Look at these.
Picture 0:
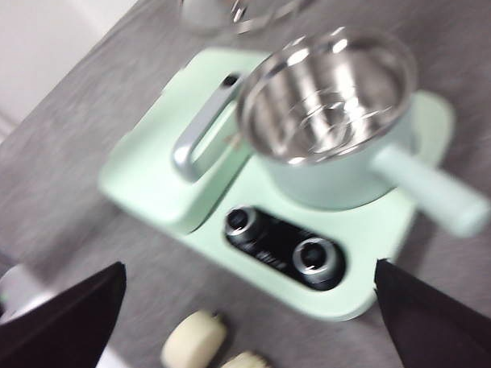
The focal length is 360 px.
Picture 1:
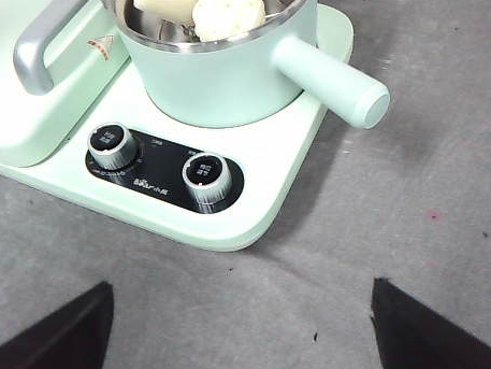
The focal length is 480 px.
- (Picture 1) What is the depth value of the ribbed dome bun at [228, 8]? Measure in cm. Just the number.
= 34.3
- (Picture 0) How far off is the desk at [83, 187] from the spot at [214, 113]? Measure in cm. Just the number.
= 32.6
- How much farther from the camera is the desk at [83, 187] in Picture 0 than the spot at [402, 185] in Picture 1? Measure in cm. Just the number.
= 19.9
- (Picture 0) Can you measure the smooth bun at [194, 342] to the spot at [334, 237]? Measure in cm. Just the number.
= 16.5
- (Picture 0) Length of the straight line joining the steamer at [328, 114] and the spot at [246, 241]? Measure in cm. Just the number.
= 14.6
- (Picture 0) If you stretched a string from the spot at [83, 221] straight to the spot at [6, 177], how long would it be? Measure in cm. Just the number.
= 27.2
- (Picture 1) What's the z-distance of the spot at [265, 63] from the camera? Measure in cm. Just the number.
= 33.6
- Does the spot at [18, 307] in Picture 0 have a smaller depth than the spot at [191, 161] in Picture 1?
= nope
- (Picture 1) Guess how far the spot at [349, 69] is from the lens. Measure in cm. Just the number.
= 30.8
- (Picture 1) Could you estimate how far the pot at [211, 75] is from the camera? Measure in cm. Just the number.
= 33.5
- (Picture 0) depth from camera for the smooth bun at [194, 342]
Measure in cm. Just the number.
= 34.4
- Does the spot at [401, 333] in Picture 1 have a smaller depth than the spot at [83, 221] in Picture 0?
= yep
